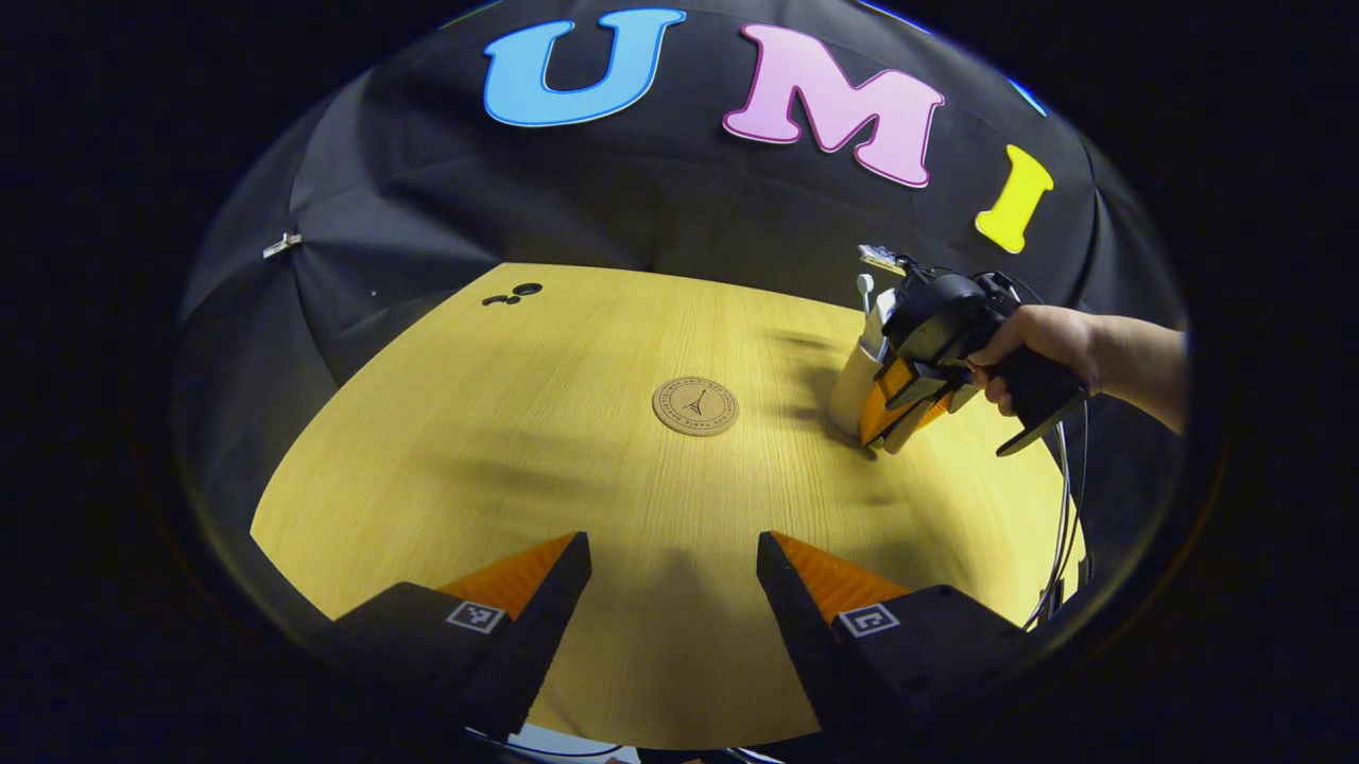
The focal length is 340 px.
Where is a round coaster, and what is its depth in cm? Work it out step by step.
Location: (695, 410)
Edges: (653, 406), (737, 406)
Apparent size = 737 - 653 = 84 px
Physical size: about 8.8 cm
Distance = focal length * physical size / apparent size = 340 * 8.8 / 84 = 35.6 cm
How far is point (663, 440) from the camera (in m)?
0.304
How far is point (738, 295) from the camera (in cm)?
57.3
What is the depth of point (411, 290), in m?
0.478
